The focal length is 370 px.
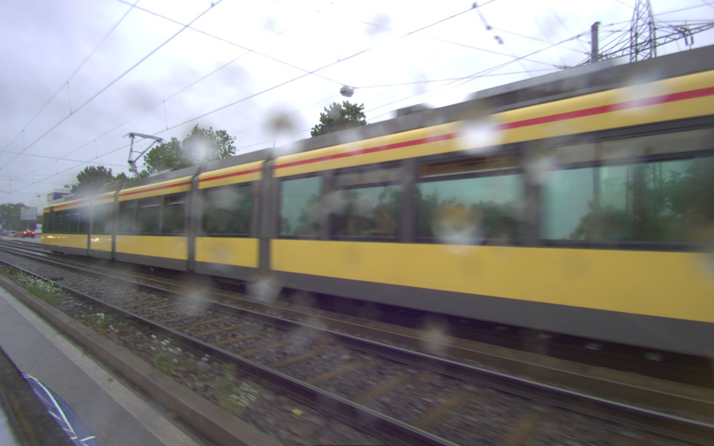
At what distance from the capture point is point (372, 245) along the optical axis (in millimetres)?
6049

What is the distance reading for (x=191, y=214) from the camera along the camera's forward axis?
10359 mm

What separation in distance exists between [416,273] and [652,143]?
13.0 feet

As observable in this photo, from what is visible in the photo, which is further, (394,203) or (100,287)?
(100,287)

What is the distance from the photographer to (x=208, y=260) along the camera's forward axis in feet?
31.4

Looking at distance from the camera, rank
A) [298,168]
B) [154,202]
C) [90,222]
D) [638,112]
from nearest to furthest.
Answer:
[638,112] < [298,168] < [154,202] < [90,222]

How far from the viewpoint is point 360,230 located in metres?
6.28

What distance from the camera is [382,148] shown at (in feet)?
20.1

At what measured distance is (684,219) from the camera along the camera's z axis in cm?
543

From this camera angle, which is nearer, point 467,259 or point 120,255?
point 467,259

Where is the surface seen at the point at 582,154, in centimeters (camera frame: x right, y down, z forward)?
(382, -107, 613)

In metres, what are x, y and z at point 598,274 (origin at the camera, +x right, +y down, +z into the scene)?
(2.69, 0.56, 4.04)

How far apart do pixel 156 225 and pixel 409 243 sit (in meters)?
9.57

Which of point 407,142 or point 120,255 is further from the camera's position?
point 120,255

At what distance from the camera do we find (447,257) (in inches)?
204

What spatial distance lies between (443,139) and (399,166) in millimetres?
821

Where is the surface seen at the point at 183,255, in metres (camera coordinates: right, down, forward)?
(-4.77, 0.93, 10.53)

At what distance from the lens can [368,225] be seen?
6173 mm

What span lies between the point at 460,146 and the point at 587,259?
6.82 ft

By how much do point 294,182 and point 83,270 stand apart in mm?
13084

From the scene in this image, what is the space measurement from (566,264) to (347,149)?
383cm

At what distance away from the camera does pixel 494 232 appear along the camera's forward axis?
4778mm

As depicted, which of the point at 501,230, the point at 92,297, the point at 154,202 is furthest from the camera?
the point at 154,202
